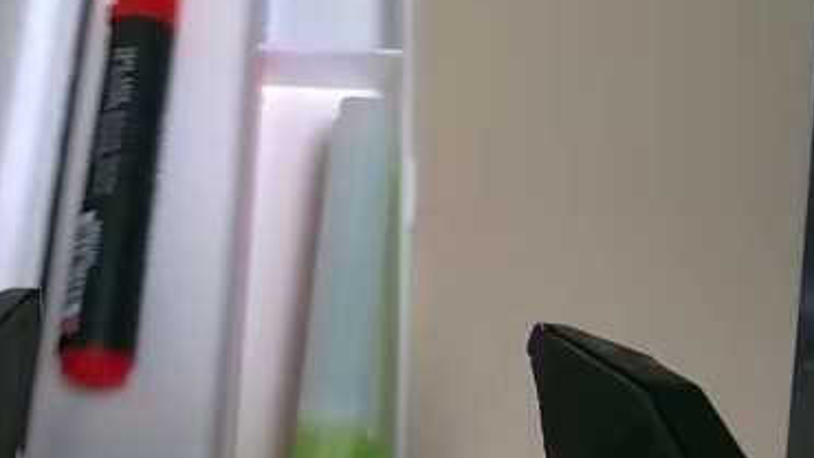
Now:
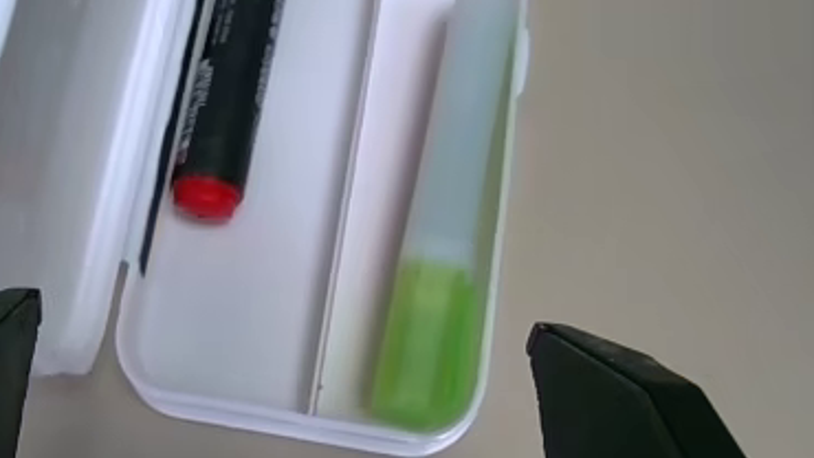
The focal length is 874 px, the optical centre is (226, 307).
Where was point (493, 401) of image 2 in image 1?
out of view
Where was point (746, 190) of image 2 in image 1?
[653, 309]
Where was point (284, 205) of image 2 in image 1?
[172, 364]
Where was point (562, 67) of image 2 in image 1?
[453, 188]
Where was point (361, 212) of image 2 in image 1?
[256, 365]
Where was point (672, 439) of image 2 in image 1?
on the gripper
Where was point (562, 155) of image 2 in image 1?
[461, 284]
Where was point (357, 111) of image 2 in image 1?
[242, 253]
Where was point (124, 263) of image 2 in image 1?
hidden
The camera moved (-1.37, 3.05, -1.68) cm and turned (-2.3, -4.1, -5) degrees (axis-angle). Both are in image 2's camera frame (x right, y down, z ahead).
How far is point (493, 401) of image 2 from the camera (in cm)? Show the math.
In image 1: out of view, so can't triangulate
Estimated depth ~ 20.6 cm
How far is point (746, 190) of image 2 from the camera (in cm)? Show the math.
In image 1: (653, 309)
Lens distortion: small
Corrected for the turn = (653, 309) rotated by (2.3, 4.1, 5) degrees = (733, 315)
Disparity in y = 315 - 190 = 125 px
Pixels from centre = 315 - 307 = 8 px
Depth = (focal length * move down - pixels from centre * move ahead) / disparity = (874 * 3.05 - 8 * (-1.68)) / 125 = (2665.7 - (-13.44)) / 125 = 2679.14 / 125 = 21.4 cm
